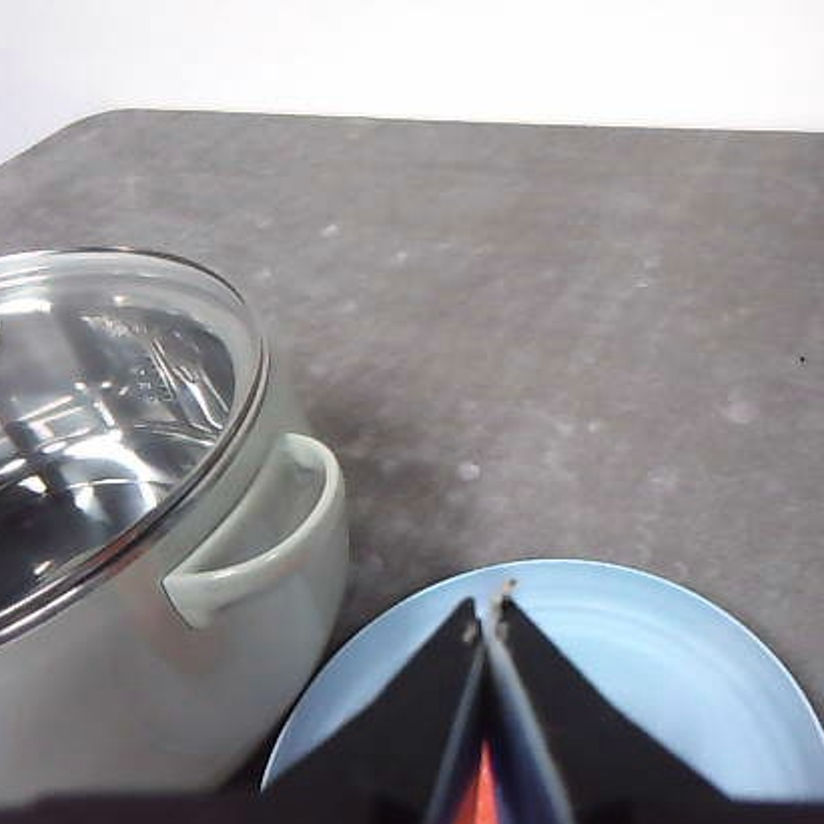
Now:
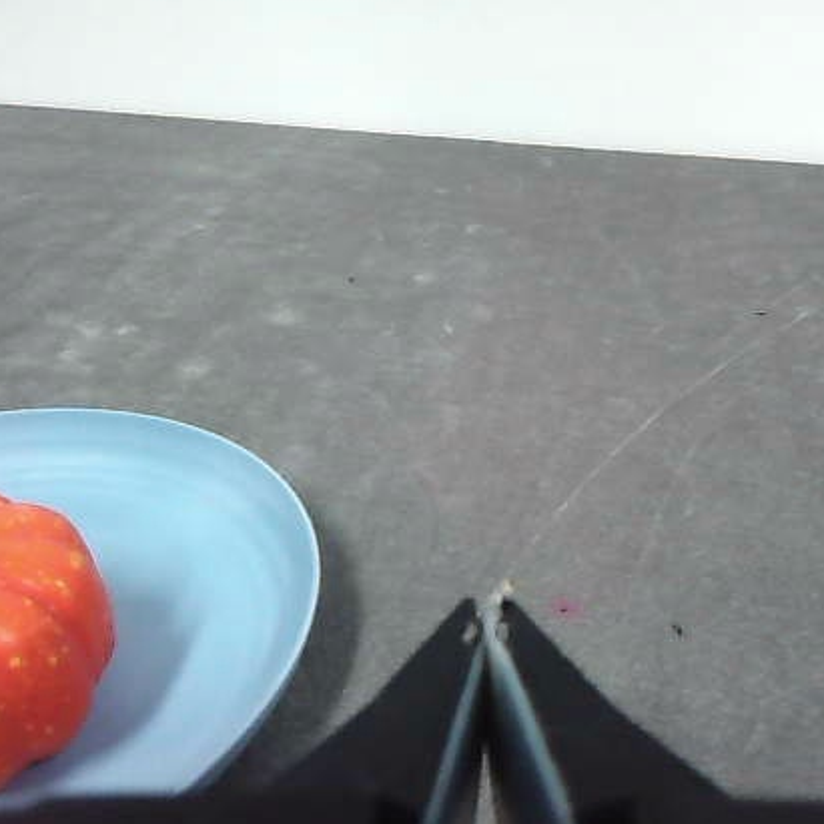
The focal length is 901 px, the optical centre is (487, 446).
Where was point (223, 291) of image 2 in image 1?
[676, 376]
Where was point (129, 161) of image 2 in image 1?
[563, 194]
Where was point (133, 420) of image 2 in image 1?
[637, 575]
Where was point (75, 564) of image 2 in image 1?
hidden
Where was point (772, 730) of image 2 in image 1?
out of view
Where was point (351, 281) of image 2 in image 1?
[803, 362]
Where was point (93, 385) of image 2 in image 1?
[578, 498]
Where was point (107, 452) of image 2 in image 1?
[615, 601]
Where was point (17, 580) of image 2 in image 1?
hidden
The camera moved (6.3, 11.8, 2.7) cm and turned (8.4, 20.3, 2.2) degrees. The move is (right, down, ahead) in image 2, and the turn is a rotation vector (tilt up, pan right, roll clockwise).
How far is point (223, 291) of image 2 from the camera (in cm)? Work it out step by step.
In image 1: (676, 376)
Lens distortion: small
Without the rotation = (676, 376) rotated by (-8.4, -20.3, -2.2) degrees = (352, 509)
Disparity in y = 509 - 291 = 218 px
Pixels from centre = 509 - 446 = 63 px
Depth = (focal length × move down - pixels from centre × move ahead) / disparity = (901 × 11.8 - 63 × 2.7) / 218 = (10631.8 - 170.1) / 218 = 10461.7 / 218 = 48.0 cm
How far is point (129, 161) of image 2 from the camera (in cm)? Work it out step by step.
In image 1: (563, 194)
Lens distortion: small
Without the rotation = (563, 194) rotated by (-8.4, -20.3, -2.2) degrees = (232, 330)
Disparity in y = 330 - 161 = 169 px
Pixels from centre = 330 - 446 = -116 px
Depth = (focal length × move down - pixels from centre × move ahead) / disparity = (901 × 11.8 - (-116) × 2.7) / 169 = (10631.8 - (-313.2)) / 169 = 10945 / 169 = 64.8 cm
